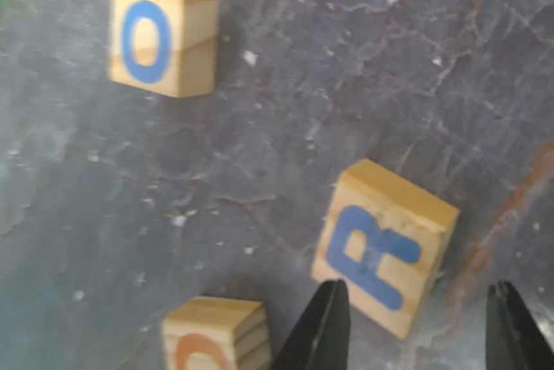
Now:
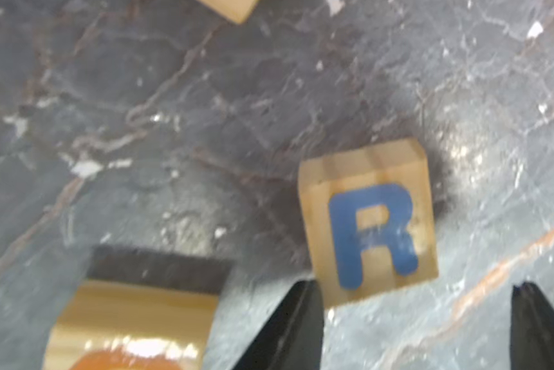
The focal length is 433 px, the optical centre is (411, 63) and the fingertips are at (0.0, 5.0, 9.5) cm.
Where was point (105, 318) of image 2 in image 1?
[190, 315]
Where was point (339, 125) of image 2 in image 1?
[285, 145]
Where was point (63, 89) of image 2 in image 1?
[158, 174]
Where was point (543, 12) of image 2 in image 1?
out of view
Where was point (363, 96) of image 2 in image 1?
[291, 116]
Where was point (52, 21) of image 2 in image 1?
[145, 137]
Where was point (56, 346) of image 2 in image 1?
[168, 334]
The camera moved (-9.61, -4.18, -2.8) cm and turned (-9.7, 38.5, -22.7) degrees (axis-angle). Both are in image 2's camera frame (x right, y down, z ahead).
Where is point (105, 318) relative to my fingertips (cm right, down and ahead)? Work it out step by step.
Match in image 1: (190, 315)
Lens distortion: small
With the camera's turn undone = (190, 315) rotated by (9.7, -38.5, 22.7) degrees = (-684, 155)
Disparity in x = -684 − 105 = -789 px
Pixels from centre = -684 − 411 = -1095 px
Depth = (focal length × move right − pixels from centre × move ahead) / disparity = (433 × (-9.61) − (-1095) × (-2.8)) / (-789) = (-4161.13 − 3066) / (-789) = -7227.13 / (-789) = 9.2 cm
Right of the camera ≈ -6.5 cm
Down from the camera ≈ 5.1 cm
Offset = (right, down, depth) − fingertips = (-6.5, 5.1, 9.2) − (0.0, 5.0, 9.5) = (-6.5, 0.1, -0.3) cm
Would closing now pinch that exact spot? no
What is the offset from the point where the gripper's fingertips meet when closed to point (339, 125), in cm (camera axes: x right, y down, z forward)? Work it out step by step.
Match in image 1: (285, 145)
Lens distortion: small
With the camera's turn undone = (285, 145) rotated by (9.7, -38.5, 22.7) degrees = (-214, -78)
Disparity in x = -214 − 339 = -553 px
Pixels from centre = -214 − 411 = -625 px
Depth = (focal length × move right − pixels from centre × move ahead) / disparity = (433 × (-9.61) − (-625) × (-2.8)) / (-553) = (-4161.13 − 1750) / (-553) = -5911.13 / (-553) = 10.7 cm
Right of the camera = (x − centre x) × depth / focal length = (339 − 411) × 10.7 / 433 = -1.8 cm
Down from the camera = (y − centre y) × depth / focal length = (125 − 63) × 10.7 / 433 = 1.5 cm
Offset = (right, down, depth) − fingertips = (-1.8, 1.5, 10.7) − (0.0, 5.0, 9.5) = (-1.8, -3.5, 1.2) cm
Would closing now pinch that exact spot? no
